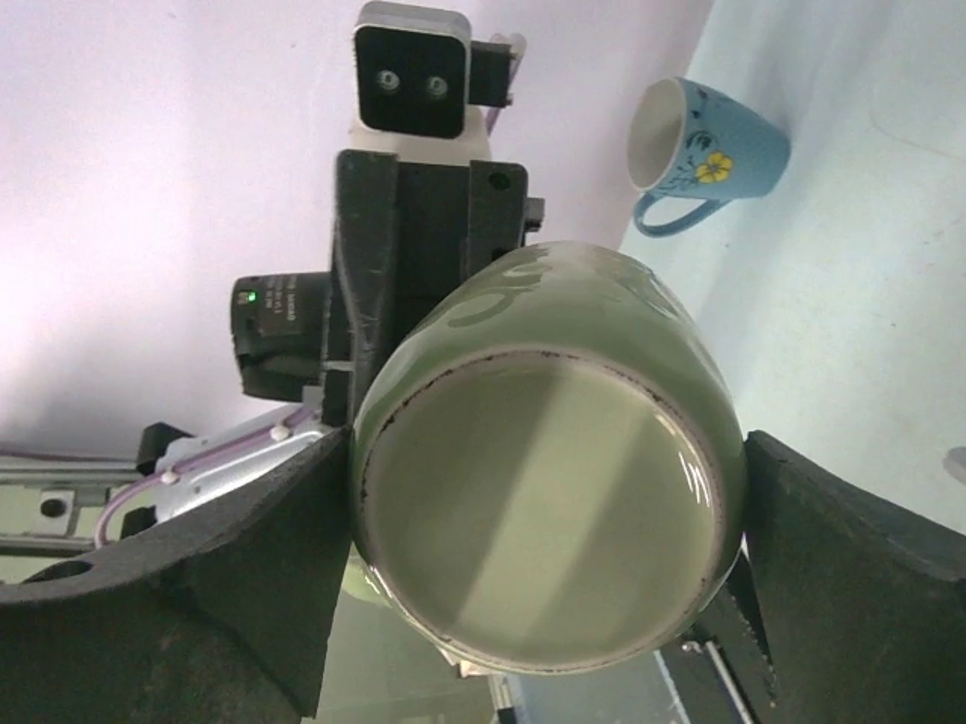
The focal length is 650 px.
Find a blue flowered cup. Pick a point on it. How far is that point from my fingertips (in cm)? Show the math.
Where the fingertips would meet: pixel (550, 436), depth ≈ 14.9 cm
Blue flowered cup: pixel (705, 145), depth ≈ 44.2 cm
Ahead = object depth - fingertip depth = 44.2 - 14.9 = 29.3 cm
Right of the fingertips ≈ 10.2 cm
Down from the fingertips ≈ -16.5 cm
Total distance = √(ahead² + right² + down²) = √(29.3² + 10.2² + (-16.5)²) = 35.1 cm
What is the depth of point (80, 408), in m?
0.749
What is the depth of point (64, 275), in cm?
65.7
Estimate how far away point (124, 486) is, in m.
0.799
